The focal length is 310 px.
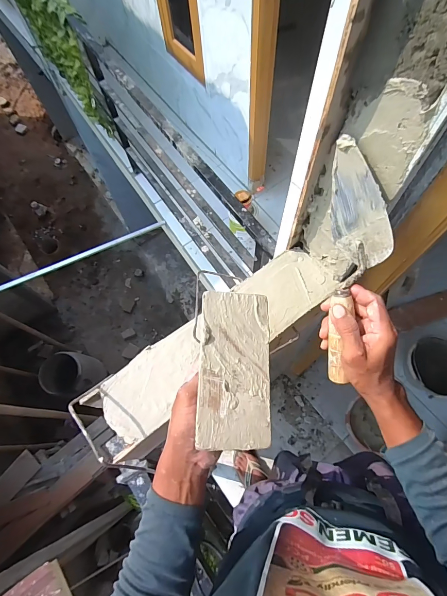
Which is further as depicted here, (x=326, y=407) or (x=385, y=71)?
(x=326, y=407)

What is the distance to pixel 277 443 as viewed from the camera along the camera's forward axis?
1361 millimetres

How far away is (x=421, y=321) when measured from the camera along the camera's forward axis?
1.566 m

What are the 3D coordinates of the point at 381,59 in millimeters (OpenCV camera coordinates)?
(143, -216, 281)

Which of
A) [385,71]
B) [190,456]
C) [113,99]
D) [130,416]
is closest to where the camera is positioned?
[385,71]

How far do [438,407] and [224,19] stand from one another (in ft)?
6.359

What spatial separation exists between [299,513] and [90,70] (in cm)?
199.5

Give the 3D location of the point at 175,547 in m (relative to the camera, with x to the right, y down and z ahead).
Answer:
(-0.052, 0.274, 0.340)

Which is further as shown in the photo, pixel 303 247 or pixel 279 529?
pixel 303 247

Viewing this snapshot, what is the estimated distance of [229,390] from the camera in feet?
1.151

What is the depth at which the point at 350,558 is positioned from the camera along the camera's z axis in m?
0.328

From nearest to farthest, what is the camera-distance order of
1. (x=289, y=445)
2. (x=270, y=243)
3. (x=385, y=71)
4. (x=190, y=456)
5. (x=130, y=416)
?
1. (x=385, y=71)
2. (x=190, y=456)
3. (x=130, y=416)
4. (x=270, y=243)
5. (x=289, y=445)

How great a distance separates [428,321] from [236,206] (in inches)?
48.66

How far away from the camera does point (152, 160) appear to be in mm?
1694

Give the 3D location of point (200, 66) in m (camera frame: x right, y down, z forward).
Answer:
(-0.129, -1.300, 1.744)

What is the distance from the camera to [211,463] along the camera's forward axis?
13.78 inches

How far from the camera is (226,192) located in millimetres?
1017

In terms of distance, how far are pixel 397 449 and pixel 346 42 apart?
1.446 ft

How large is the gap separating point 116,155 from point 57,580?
2.349 meters

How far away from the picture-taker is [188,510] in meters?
0.349

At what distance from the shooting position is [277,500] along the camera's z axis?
1.648 feet

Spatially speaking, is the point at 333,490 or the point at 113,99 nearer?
the point at 333,490

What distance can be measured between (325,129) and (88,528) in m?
2.611
